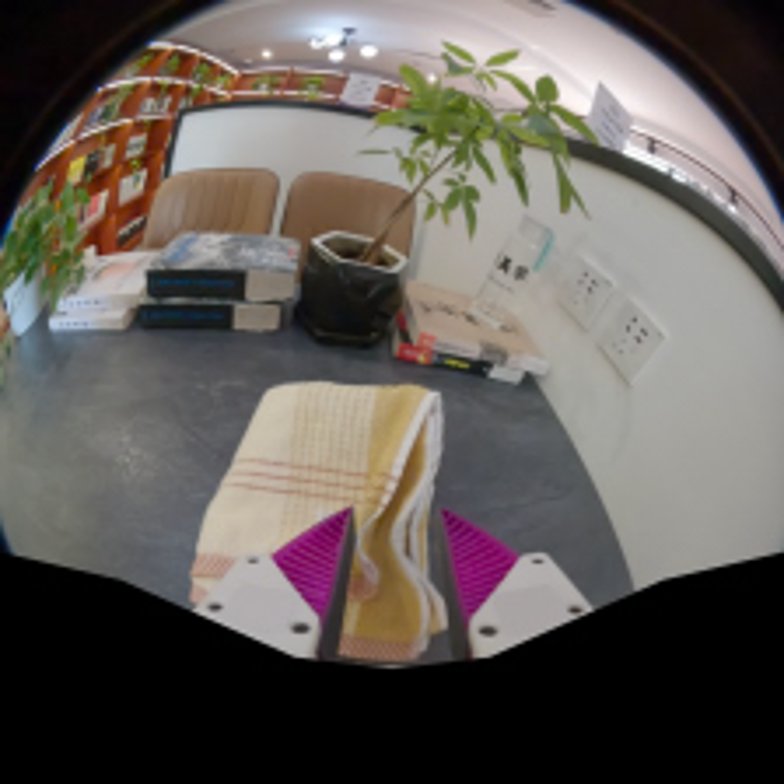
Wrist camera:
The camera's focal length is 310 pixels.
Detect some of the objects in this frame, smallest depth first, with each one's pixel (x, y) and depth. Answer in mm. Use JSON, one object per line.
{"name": "book", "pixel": [229, 267], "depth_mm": 300}
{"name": "white power outlet", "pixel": [631, 337], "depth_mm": 308}
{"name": "book", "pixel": [180, 313], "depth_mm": 308}
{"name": "black plant pot", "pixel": [348, 302], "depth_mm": 349}
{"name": "white power outlet", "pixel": [586, 288], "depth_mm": 381}
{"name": "book", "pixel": [400, 337], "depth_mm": 407}
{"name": "book", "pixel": [439, 320], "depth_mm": 422}
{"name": "brown chair", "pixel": [236, 201], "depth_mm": 632}
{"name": "brown chair", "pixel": [323, 201], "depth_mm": 752}

